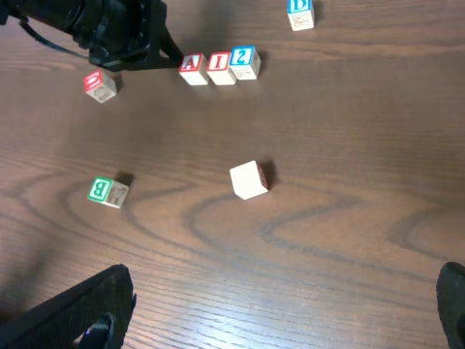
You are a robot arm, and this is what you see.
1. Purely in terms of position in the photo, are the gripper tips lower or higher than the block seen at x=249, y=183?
Lower.
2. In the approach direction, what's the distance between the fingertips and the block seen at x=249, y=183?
Around 23.3cm.
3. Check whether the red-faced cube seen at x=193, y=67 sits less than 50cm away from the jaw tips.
Yes.
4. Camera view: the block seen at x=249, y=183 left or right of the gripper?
Left.
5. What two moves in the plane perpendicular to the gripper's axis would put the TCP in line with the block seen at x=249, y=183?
Left: 3.5cm, down: 8.1cm.
